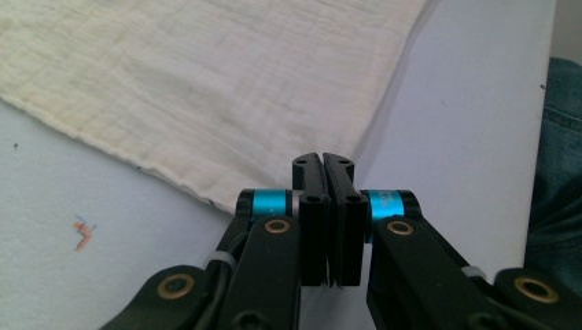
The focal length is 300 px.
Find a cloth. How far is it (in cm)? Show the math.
Location: (209, 88)
Edges: (14, 105), (378, 105)
Size in the image = 378 − 14 = 364 px
True size ≈ 16.9 cm
Depth = focal length × true size / size in the image = 300 × 16.9 / 364 = 13.9 cm
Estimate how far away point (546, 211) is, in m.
0.24
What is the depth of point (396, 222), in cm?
7.3
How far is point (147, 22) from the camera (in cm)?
16.7
